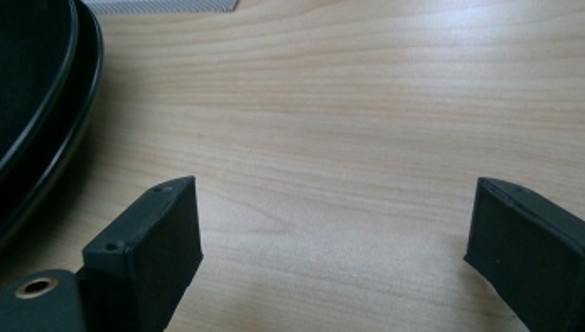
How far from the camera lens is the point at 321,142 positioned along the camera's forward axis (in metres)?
0.141

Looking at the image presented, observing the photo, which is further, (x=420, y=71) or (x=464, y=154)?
(x=420, y=71)

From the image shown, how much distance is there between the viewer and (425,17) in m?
0.168

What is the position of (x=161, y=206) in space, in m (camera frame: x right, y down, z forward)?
(-0.028, 0.009, 0.078)

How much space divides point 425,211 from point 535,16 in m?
0.107

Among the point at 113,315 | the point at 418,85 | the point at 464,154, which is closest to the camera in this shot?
the point at 113,315

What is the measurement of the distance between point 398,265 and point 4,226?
12.4cm

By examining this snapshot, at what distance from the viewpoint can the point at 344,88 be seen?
15.4 cm

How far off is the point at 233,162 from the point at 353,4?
0.104 meters

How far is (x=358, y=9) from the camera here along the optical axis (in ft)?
0.595

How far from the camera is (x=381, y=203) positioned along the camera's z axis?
4.80 inches

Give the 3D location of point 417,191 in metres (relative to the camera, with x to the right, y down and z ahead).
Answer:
(0.042, 0.009, 0.122)

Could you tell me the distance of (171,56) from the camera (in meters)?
0.191

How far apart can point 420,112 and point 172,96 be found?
0.111 metres

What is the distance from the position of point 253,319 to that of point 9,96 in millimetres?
163

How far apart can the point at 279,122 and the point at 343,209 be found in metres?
0.049

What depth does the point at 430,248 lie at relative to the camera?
0.110 metres

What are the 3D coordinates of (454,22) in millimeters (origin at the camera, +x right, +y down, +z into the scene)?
(73, -64, 163)

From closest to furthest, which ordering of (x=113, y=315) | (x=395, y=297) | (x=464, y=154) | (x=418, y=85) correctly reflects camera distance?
(x=113, y=315)
(x=395, y=297)
(x=464, y=154)
(x=418, y=85)

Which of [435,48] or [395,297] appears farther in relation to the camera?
[435,48]

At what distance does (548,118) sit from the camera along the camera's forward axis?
0.126 meters

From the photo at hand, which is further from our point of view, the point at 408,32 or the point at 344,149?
the point at 408,32

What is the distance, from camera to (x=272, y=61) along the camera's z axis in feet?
0.568
